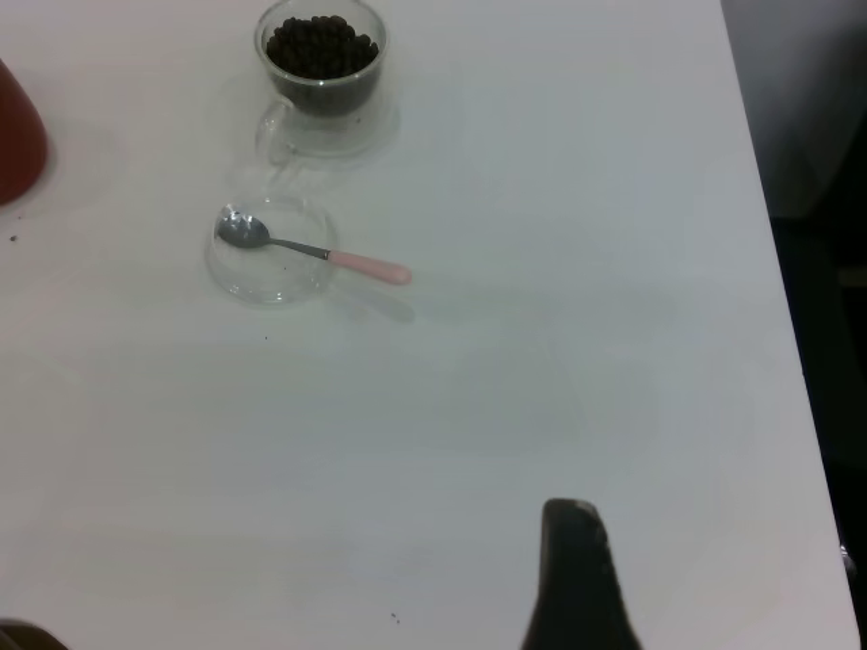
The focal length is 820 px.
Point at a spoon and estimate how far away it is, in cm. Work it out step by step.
Location: (241, 230)
Endpoints: (220, 221), (397, 284)
Size in pixels = sqrt((397 - 220)^2 + (284 - 221)^2) = 188 px
Actual size ≈ 12.9 cm
Depth = focal length * actual size / size in pixels = 820 * 12.9 / 188 = 56.3 cm
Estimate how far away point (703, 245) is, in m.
0.56
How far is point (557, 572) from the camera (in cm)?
10.2
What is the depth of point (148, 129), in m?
0.58
